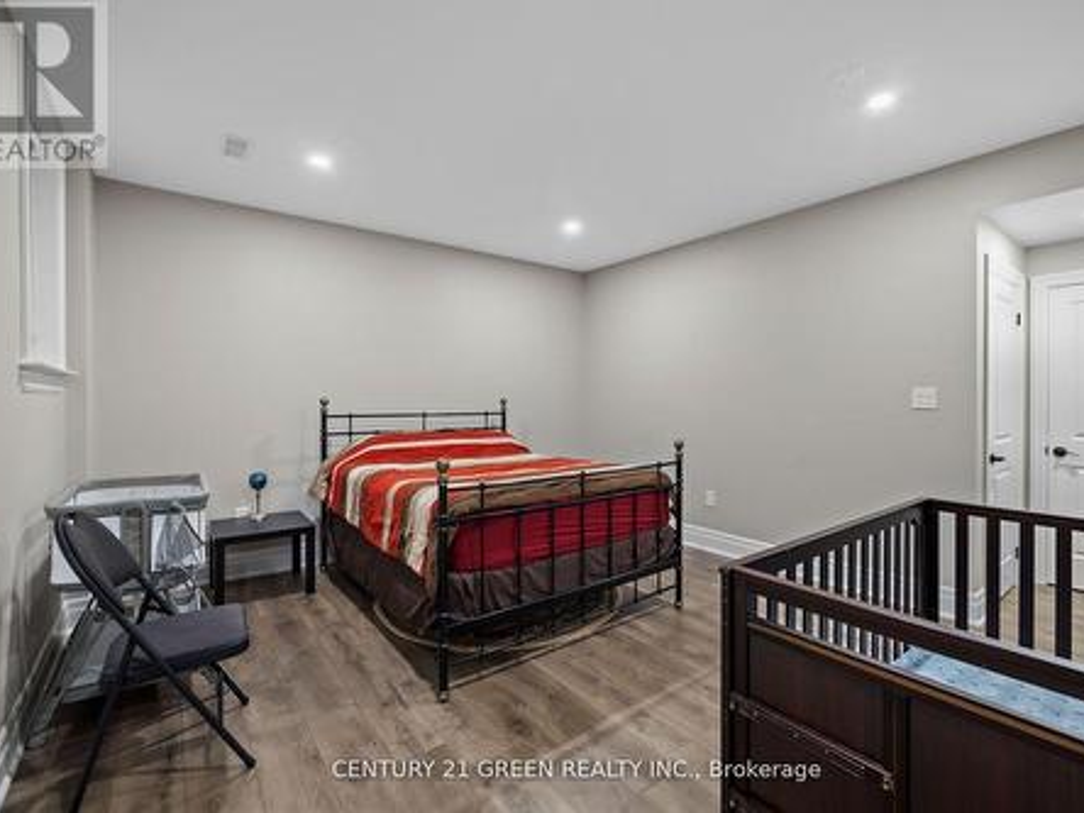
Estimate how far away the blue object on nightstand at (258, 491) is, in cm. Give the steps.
Endpoints: (259, 470), (253, 519)
Real size ≈ 32.0 cm
Size in pixels = √((259 - 253)² + (519 - 470)²) = 49 px
Focal length ≈ 550 px
Depth = focal length × real size / size in pixels = 550 × 32.0 / 49 = 359.2 cm
